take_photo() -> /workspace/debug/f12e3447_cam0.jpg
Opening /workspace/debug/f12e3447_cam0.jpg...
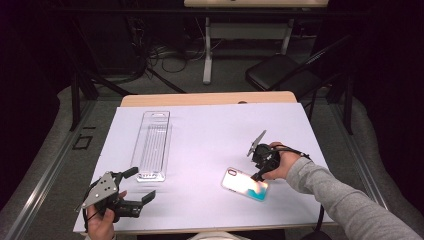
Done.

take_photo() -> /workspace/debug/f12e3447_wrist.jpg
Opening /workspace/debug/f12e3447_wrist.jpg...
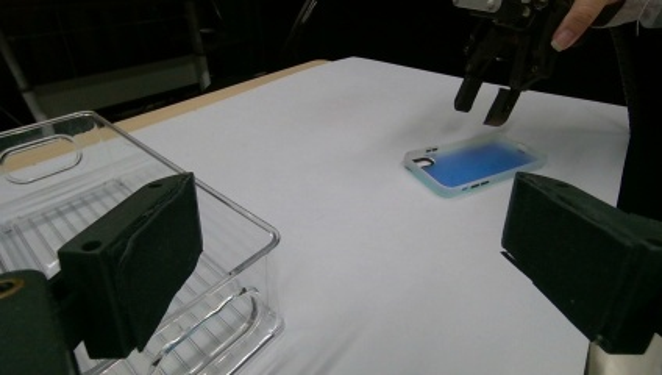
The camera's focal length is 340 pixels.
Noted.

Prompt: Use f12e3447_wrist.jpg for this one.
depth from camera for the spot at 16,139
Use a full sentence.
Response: The camera sees the spot at 16,139 at a depth of 26.7 centimetres.

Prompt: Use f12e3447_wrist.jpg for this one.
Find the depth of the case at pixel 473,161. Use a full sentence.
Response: The picture puts the case at pixel 473,161 at a depth of 37.1 centimetres.

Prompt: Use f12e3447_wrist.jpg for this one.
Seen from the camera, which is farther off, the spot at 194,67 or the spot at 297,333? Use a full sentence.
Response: From the camera's viewpoint, the farther of the spot at 194,67 and the spot at 297,333 is the spot at 194,67.

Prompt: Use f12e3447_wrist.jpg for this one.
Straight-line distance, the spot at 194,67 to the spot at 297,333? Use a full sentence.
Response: From the spot at 194,67 to the spot at 297,333 it is 180.6 centimetres.

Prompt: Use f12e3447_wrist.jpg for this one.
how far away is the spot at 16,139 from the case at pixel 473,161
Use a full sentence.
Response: The case at pixel 473,161 and the spot at 16,139 sit about 42.0 centimetres from each other.

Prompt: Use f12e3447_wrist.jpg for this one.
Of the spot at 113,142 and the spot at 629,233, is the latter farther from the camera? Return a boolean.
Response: false

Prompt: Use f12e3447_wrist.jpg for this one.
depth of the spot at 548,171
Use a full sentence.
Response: The spot at 548,171 lies at roughly 36.1 centimetres from the camera.

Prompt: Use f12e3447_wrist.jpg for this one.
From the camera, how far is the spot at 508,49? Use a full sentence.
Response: Measured from the camera, the spot at 508,49 is 34.8 centimetres away.

